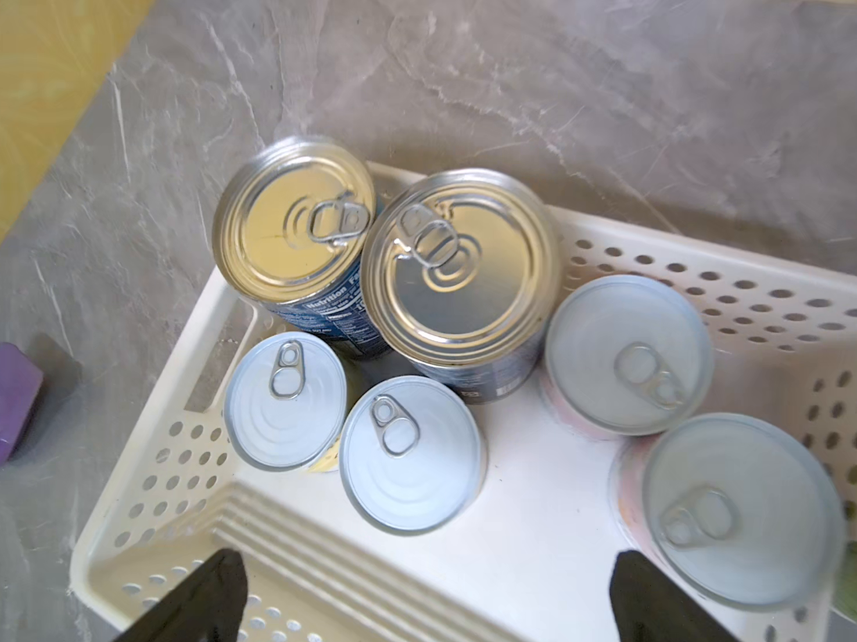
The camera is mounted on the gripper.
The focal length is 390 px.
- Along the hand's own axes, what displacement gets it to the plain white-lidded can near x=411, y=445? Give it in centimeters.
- Measured from the fingertips in the end effector's frame, the plain white-lidded can near x=411, y=445 lies 0.6 centimeters to the left, 4.4 centimeters down and 9.8 centimeters forward.
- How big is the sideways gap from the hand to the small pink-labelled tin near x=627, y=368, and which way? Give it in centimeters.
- Roughly 9.9 centimeters to the right for the small pink-labelled tin near x=627, y=368.
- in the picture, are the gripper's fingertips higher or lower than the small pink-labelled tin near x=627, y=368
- The gripper's fingertips are lower in the picture.
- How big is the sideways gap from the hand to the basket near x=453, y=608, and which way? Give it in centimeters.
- Roughly 1.8 centimeters to the right for the basket near x=453, y=608.
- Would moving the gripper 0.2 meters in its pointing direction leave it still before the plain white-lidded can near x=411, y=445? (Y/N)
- N
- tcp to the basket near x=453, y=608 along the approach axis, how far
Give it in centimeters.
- 8.2 centimeters forward.
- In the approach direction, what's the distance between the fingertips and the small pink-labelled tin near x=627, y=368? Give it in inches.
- Around 4.1 inches forward.
